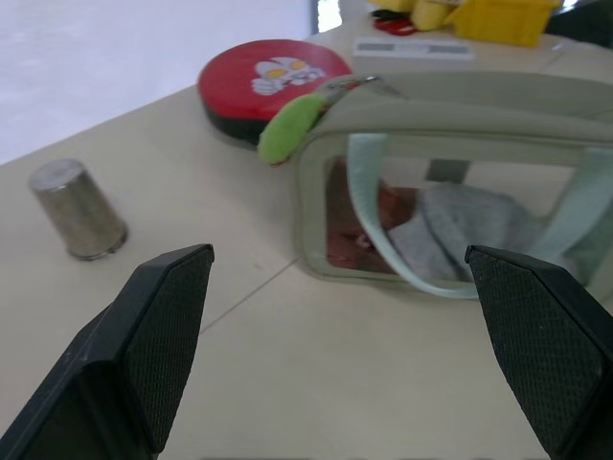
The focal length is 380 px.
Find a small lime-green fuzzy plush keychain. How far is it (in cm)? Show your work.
Location: (282, 136)
Edges: (264, 160), (315, 93)
Span in pixels = √((315 - 264)² + (160 - 93)²) = 84 px
Physical span ≈ 5.7 cm
Distance from the camera = focal length · physical span / span in pixels = 380 · 5.7 / 84 = 25.8 cm
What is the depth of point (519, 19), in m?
0.669
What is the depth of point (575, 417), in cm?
6.3
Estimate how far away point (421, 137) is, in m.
0.240
